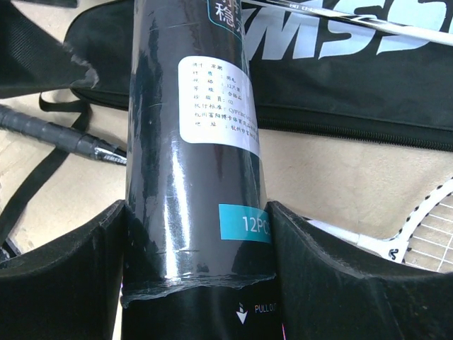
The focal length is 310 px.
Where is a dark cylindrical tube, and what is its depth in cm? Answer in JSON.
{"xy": [199, 292], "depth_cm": 10.2}
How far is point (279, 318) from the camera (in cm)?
11.5
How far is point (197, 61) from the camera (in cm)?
13.4
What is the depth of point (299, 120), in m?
0.247
